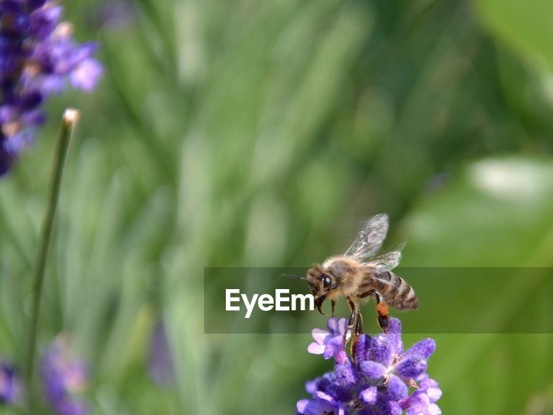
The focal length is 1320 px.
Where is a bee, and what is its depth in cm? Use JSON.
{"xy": [362, 278], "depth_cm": 15.2}
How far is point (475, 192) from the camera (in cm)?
19.0
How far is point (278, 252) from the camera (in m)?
0.255
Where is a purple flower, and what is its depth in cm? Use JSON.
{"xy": [352, 414], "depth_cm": 13.4}
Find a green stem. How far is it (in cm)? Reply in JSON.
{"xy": [31, 340], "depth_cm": 15.7}
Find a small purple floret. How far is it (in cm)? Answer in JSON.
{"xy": [63, 380], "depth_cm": 20.2}
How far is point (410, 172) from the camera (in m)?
0.263
